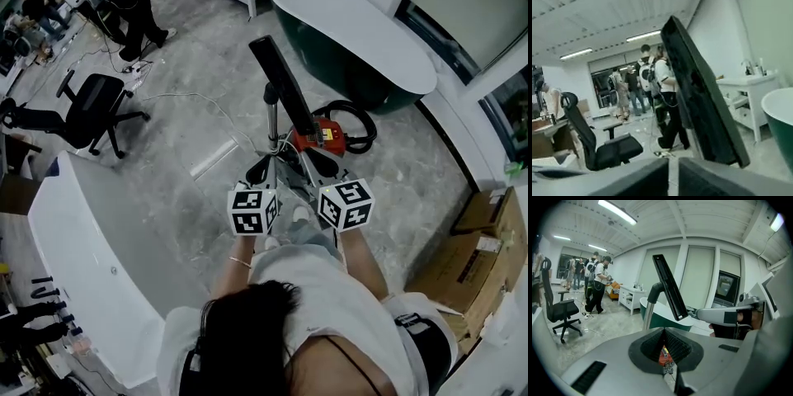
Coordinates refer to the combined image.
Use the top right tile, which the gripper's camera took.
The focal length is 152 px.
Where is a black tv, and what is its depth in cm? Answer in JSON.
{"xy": [701, 91], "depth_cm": 21.0}
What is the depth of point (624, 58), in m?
4.189
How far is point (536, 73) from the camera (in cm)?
396.0
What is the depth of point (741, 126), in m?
2.206
